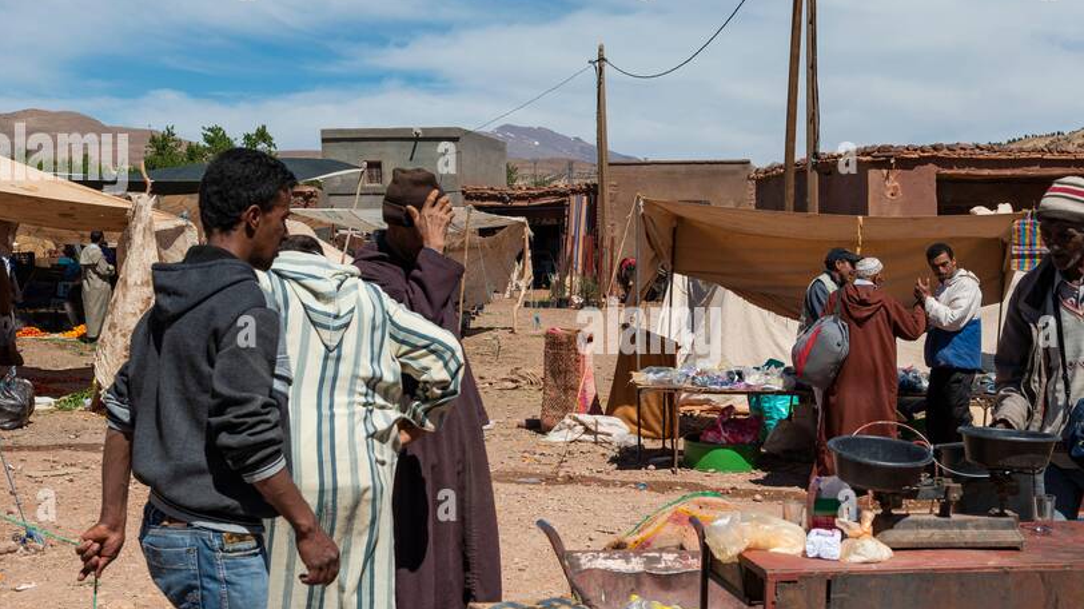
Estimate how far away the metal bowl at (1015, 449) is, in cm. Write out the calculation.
Endpoints: (961, 442), (1057, 445)
True size ≈ 28.7 cm
Size in the image = √((1057 − 961)² + (445 − 442)²) = 96 px
Focal length ≈ 1260 px
Depth = focal length × true size ÷ size in the image = 1260 × 28.7 ÷ 96 = 376.7 cm
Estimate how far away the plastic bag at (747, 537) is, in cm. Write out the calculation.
Endpoints: (703, 540), (804, 530)
True size ≈ 29.6 cm
Size in the image = √((804 − 703)² + (540 − 530)²) = 101 px
Depth = focal length × true size ÷ size in the image = 1260 × 29.6 ÷ 101 = 369.3 cm
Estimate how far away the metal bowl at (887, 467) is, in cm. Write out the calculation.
Endpoints: (828, 452), (934, 462)
True size ≈ 30.0 cm
Size in the image = √((934 − 828)² + (462 − 452)²) = 106 px
Depth = focal length × true size ÷ size in the image = 1260 × 30.0 ÷ 106 = 356.6 cm
